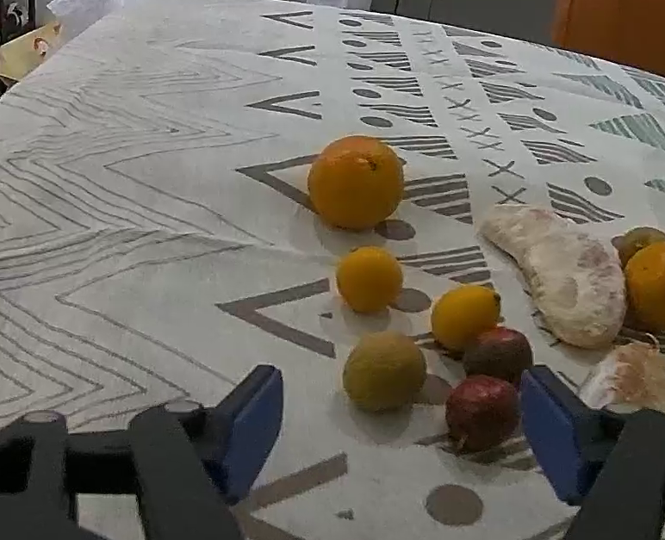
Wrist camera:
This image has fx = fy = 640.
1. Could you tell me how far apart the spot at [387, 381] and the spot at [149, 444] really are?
12.4 centimeters
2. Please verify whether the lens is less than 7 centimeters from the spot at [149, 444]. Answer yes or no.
no
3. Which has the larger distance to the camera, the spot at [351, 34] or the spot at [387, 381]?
the spot at [351, 34]
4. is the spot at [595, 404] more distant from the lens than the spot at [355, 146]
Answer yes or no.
no
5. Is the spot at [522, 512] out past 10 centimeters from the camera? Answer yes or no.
yes
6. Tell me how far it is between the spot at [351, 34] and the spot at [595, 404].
38.2 centimeters
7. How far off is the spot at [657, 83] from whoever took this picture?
54.8 centimeters
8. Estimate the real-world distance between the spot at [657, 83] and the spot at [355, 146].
42.6 centimeters
